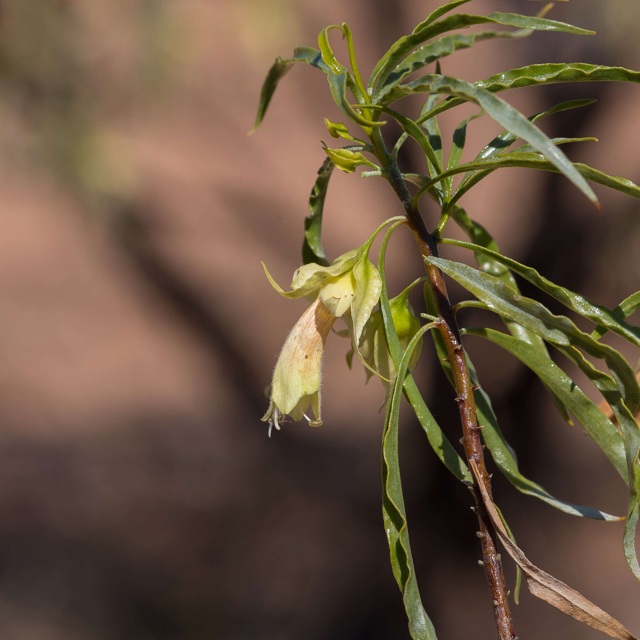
In the real world, the longest dimension of the hairy flower tube at (314, 328) is about 2.9 cm.
The depth of the hairy flower tube at (314, 328) is 9.5 cm.
Relative to the camera, the woody stem at (463, 392) sits at a depth of 9.4 cm.
The lance-shaped leaf at (412, 387) has a depth from the camera of 9.6 cm.
The distance separating the narrow green leaf at (397, 509) and the lance-shaped leaf at (412, 387) is roughly 1.7 cm.
